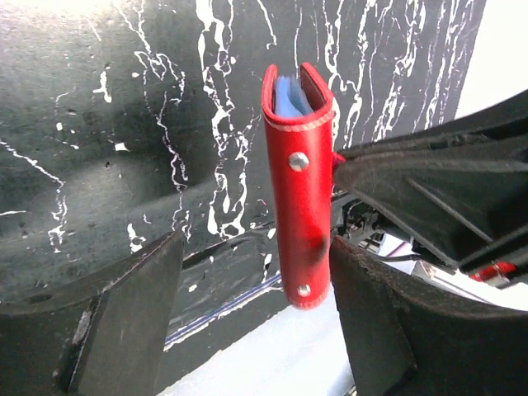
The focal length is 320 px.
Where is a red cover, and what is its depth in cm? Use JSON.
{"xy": [299, 139], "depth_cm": 10.9}
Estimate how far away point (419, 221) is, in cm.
16.4
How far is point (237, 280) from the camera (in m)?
0.314
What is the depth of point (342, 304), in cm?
12.7
